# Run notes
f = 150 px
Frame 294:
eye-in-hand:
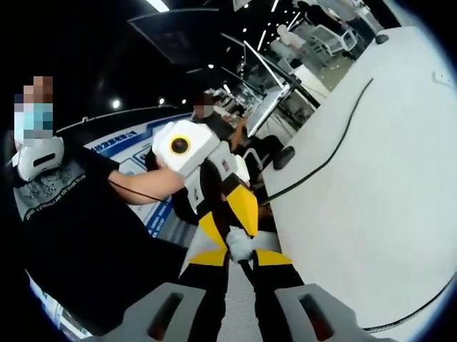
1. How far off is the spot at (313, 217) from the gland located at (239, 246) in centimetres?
21.8
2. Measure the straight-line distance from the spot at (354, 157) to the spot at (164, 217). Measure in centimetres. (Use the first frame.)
176.3
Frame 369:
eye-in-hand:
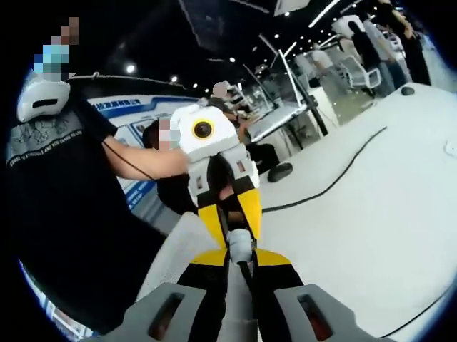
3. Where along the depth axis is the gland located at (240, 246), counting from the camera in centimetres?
10.6
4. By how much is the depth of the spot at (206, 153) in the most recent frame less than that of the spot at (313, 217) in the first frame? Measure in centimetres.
7.6
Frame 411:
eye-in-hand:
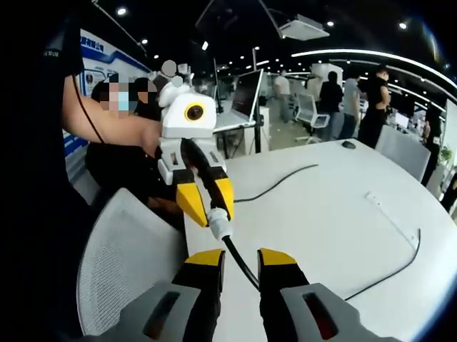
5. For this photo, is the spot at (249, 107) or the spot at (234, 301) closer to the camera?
spot at (234, 301)
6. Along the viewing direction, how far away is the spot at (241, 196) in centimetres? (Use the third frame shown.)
45.1
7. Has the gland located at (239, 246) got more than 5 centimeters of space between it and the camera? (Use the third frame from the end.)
yes
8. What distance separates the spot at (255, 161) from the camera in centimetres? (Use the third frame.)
63.1
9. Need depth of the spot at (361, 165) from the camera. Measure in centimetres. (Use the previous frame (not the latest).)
29.0
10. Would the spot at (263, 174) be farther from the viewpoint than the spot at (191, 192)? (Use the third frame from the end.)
yes
